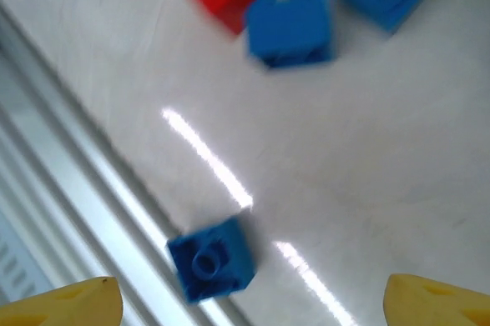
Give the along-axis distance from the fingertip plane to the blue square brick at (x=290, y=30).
6.4cm
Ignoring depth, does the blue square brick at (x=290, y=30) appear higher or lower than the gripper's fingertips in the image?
higher
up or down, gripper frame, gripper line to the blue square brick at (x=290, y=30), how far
up 6.5cm
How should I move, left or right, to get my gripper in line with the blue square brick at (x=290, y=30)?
right
